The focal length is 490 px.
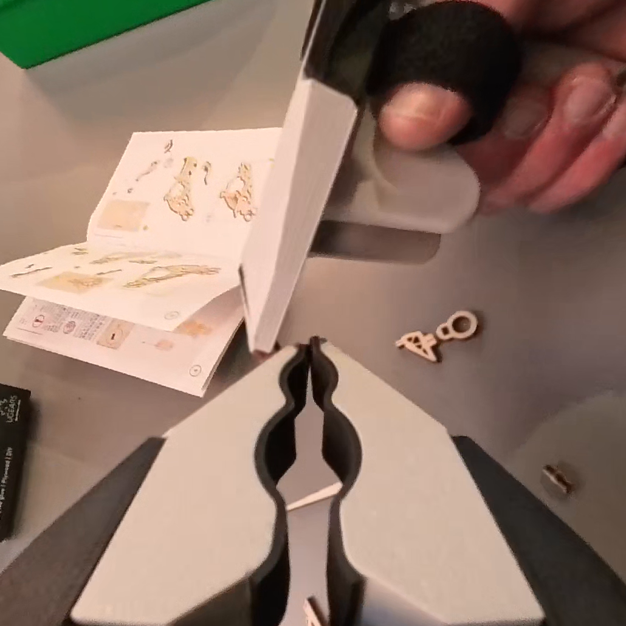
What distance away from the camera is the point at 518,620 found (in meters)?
0.057

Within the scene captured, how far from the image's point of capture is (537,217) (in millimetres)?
231

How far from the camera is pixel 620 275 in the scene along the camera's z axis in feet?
0.674

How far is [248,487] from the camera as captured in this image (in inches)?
3.13

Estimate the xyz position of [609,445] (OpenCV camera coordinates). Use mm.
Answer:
(111, 52, 178)

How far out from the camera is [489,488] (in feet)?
0.260

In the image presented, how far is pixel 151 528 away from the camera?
0.233 ft

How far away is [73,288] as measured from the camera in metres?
0.258

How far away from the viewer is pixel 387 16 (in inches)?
5.08

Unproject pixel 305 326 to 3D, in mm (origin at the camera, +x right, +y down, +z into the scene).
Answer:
(-4, 11, 254)

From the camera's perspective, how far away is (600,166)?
0.171 m

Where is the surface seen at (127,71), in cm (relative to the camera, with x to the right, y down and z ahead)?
(-14.5, -17.9, 42.0)
